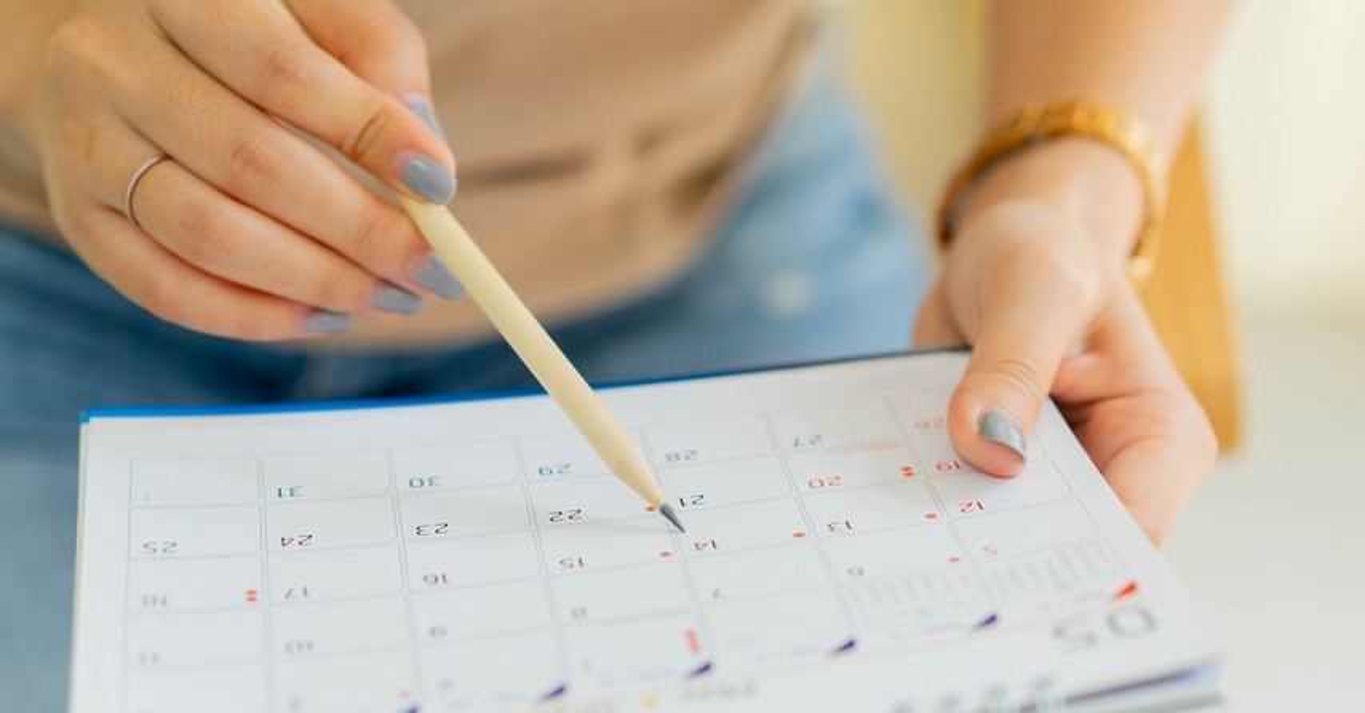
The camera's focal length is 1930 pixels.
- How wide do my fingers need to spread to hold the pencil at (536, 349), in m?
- Around 0.008 m across.
